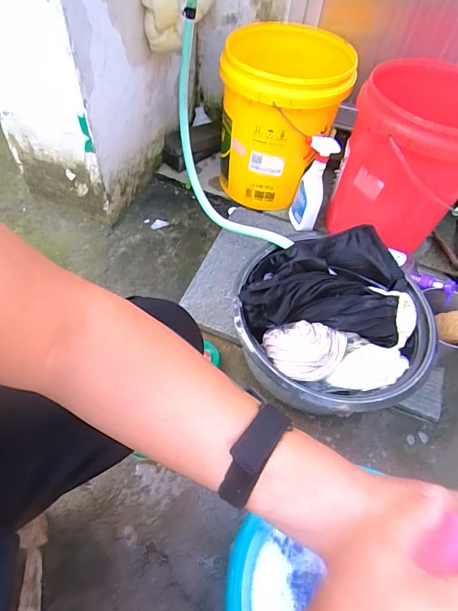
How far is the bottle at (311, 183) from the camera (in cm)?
99.9
